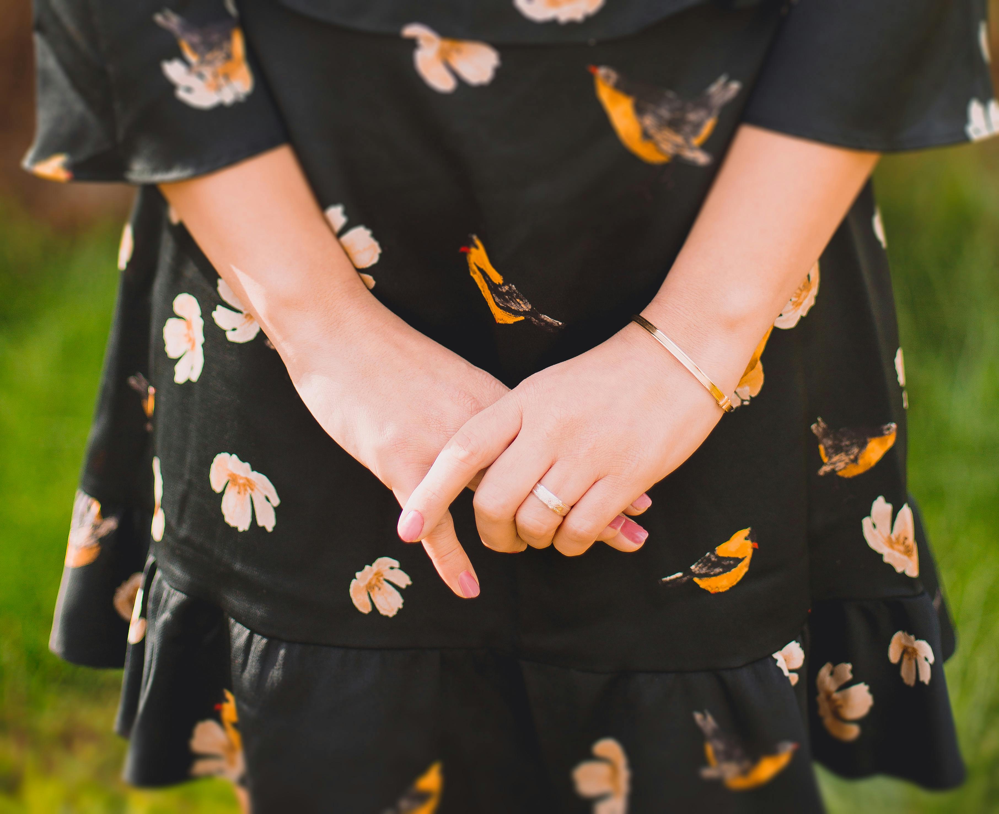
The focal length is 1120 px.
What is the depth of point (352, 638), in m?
0.555
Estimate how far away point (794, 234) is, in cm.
49.3
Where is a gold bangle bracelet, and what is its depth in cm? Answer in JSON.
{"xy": [685, 362], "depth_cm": 49.1}
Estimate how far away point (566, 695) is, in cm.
55.5
